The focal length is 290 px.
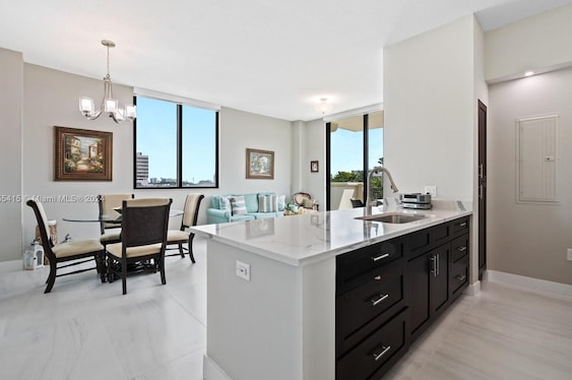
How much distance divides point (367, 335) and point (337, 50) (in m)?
3.37

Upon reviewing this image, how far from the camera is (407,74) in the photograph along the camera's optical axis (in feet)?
10.6

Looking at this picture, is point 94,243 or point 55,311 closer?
point 55,311

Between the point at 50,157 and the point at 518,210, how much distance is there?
618 cm

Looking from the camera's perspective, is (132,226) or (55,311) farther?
(132,226)

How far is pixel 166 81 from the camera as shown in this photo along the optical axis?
4.89 meters

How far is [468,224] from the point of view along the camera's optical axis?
8.91ft

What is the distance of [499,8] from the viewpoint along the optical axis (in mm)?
2666

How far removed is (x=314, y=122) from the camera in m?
7.58

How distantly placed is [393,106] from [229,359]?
3041 millimetres

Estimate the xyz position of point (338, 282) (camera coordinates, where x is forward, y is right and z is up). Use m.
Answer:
(1.19, 0.22, -0.39)

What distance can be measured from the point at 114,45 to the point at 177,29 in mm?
953

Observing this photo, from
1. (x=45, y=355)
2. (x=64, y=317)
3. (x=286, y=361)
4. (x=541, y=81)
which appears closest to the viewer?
(x=286, y=361)

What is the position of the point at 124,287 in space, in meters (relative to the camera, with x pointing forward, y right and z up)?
(2.90, -1.57, -0.95)

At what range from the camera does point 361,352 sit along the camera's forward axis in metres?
1.30

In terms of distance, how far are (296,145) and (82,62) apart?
4.75 metres

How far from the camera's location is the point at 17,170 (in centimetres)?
394

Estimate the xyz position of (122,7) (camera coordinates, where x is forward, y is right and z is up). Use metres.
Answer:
(2.89, -1.54, 1.72)

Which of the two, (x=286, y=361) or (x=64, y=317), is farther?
(x=64, y=317)

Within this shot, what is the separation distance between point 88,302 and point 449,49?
13.9 ft

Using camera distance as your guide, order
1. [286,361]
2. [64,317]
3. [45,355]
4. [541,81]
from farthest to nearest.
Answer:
[541,81] → [64,317] → [45,355] → [286,361]

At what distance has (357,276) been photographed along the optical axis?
129 centimetres

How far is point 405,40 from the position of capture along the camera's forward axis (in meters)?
3.27
